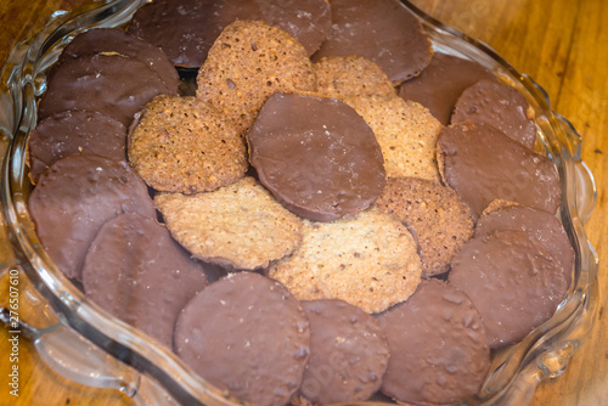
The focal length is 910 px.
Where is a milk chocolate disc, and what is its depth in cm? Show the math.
Pixel: (102, 86)
Edge pixels: (46, 90), (175, 85)
Size in pixels = sqrt((175 - 46)^2 + (90 - 85)^2) = 129 px
Physical size ≈ 6.2 cm
Distance from the camera = focal length * physical size / size in pixels = 910 * 6.2 / 129 = 43.7 cm
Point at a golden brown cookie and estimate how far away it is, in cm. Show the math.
Pixel: (353, 261)
Edge pixels: (269, 269), (418, 258)
Size in pixels = sqrt((418 - 269)^2 + (269 - 258)^2) = 149 px
Physical size ≈ 6.8 cm
Distance from the camera = focal length * physical size / size in pixels = 910 * 6.8 / 149 = 41.5 cm
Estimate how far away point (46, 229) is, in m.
0.393
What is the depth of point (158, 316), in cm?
38.6
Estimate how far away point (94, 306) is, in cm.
37.6
